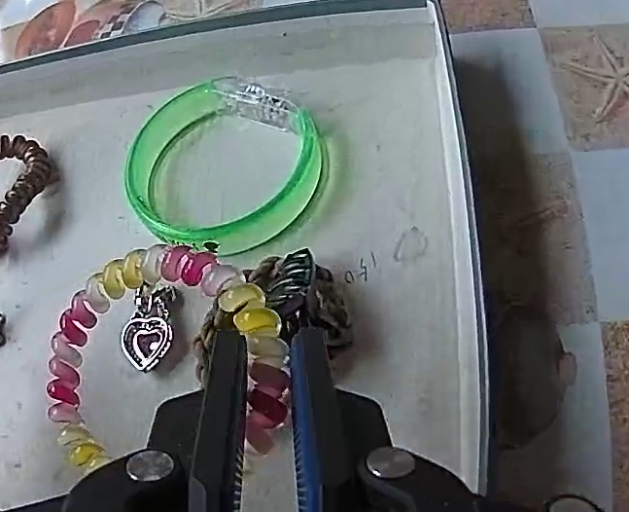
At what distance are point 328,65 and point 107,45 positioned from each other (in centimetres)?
9.7

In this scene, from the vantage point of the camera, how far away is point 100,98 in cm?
26.3

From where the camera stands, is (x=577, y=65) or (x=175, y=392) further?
(x=577, y=65)

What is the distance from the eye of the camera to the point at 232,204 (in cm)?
22.3

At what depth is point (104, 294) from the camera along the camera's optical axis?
0.148 m

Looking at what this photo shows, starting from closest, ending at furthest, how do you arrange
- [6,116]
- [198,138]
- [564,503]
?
[564,503] < [198,138] < [6,116]

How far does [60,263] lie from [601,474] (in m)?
0.211

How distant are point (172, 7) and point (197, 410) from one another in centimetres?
25.5

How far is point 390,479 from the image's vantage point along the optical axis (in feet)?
0.266

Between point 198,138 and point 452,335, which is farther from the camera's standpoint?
point 198,138

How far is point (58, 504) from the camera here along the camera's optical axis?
7.6cm

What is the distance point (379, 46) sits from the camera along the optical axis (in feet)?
0.761

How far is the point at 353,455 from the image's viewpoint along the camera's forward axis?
0.290 feet

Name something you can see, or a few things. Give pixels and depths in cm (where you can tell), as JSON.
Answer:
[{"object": "pink-and-yellow spiral bracelet", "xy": [86, 324]}, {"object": "brown spiral hair tie", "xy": [37, 168]}, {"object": "shallow white-lined tray", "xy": [454, 169]}, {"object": "heart pendant", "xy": [146, 344], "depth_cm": 19.8}, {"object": "green bangle", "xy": [222, 232]}, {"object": "dark clip", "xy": [299, 275], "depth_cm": 18.5}]

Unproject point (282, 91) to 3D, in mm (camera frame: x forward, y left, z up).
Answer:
(244, 13, 69)

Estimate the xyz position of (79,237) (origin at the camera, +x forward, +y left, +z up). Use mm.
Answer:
(231, 96, 7)

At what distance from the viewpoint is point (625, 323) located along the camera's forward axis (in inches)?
6.93
